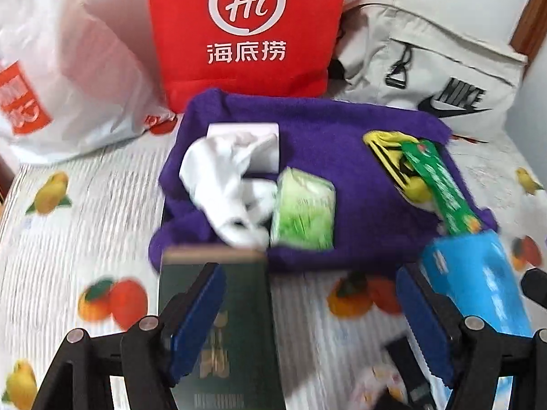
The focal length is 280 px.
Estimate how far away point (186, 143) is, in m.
0.279
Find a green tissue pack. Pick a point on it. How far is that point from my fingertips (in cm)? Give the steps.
Where the fingertips would meet: pixel (310, 266), depth ≈ 13.1 cm
Green tissue pack: pixel (302, 214), depth ≈ 24.4 cm
Ahead = object depth - fingertip depth = 24.4 - 13.1 = 11.3 cm
Right of the fingertips ≈ -0.7 cm
Down from the fingertips ≈ -1.7 cm
Straight-line distance = √(ahead² + right² + down²) = √(11.3² + (-0.7)² + (-1.7)²) = 11.4 cm
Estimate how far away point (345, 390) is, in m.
0.190
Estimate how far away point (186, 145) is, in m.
0.277
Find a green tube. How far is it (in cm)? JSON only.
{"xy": [442, 183], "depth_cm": 28.1}
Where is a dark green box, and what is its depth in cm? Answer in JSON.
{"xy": [220, 332], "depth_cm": 15.1}
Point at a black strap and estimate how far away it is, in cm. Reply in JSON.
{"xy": [388, 392], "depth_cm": 19.0}
